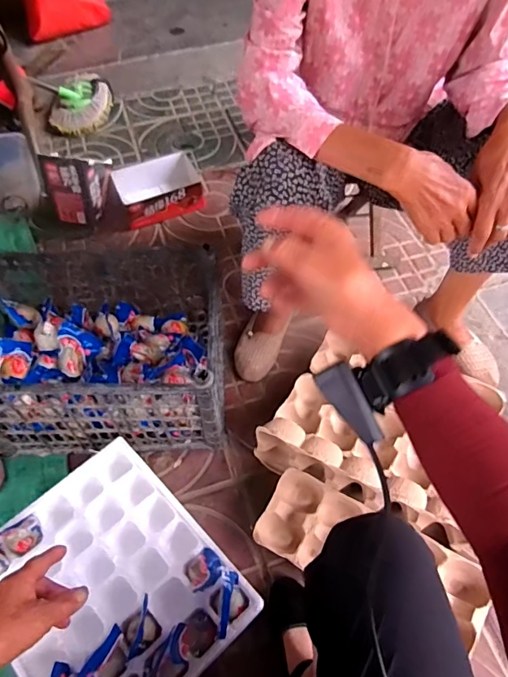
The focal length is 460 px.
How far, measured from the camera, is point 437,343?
1.053ft

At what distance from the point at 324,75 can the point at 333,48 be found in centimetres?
3.8

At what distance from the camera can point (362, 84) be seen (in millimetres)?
751

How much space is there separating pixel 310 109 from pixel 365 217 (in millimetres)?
579

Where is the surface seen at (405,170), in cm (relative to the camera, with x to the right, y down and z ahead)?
(17.9, -19.7, 56.4)

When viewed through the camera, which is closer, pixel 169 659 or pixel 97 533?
pixel 169 659

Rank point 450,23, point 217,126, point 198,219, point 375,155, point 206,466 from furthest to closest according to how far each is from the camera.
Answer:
1. point 217,126
2. point 198,219
3. point 206,466
4. point 450,23
5. point 375,155

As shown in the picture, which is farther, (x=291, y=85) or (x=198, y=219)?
(x=198, y=219)

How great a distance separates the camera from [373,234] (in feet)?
3.580

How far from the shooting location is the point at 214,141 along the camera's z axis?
1448mm

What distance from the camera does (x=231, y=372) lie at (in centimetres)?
95.7

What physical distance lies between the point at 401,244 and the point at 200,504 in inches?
31.00

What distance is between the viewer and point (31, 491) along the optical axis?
0.820 meters

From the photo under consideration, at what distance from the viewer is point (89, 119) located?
1.465 m

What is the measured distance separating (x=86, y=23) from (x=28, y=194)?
86.9 centimetres

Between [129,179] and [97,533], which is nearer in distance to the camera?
[97,533]

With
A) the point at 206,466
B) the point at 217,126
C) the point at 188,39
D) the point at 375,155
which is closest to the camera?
the point at 375,155

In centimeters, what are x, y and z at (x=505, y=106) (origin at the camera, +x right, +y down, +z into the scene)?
(31.6, -28.9, 60.7)

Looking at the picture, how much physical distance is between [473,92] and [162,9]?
5.420ft

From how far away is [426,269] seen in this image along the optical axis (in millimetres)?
1096

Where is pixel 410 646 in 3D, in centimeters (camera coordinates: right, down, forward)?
(13.7, 27.0, 37.4)

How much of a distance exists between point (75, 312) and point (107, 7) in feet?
4.873

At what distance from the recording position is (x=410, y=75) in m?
0.733
